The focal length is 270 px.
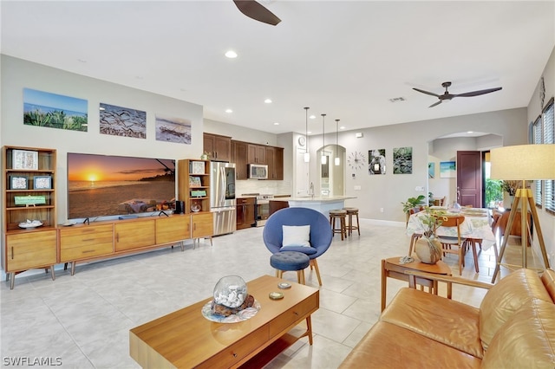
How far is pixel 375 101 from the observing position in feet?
18.5

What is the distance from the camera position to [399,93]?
513 cm

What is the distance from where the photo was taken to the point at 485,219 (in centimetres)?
388

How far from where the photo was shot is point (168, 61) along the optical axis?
3775mm

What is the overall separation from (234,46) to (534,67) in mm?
4372

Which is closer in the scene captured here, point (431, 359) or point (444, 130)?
point (431, 359)

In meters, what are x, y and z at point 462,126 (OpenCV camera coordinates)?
(4.65, -1.47, 6.83)

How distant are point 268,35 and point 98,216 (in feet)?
12.2

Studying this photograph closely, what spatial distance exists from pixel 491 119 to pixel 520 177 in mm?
5129

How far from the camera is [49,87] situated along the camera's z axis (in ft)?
12.9

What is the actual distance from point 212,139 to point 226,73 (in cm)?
285

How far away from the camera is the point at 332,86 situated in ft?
15.5

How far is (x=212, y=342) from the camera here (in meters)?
1.44

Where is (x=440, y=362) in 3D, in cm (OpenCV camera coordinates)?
(78, 85, 130)

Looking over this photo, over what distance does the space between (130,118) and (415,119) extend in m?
6.88

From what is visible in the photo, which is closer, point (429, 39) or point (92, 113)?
point (429, 39)

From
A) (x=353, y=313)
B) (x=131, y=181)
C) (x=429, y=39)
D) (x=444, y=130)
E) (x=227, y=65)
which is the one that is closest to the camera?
(x=353, y=313)

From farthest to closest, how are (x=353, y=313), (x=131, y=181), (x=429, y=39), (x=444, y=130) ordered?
(x=444, y=130) → (x=131, y=181) → (x=429, y=39) → (x=353, y=313)

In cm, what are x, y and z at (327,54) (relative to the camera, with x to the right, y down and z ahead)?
(65, -170, 355)

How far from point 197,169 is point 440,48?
4.44 meters

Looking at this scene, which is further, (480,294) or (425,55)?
(425,55)

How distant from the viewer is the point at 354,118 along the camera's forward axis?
7078 millimetres

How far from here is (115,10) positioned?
268 centimetres
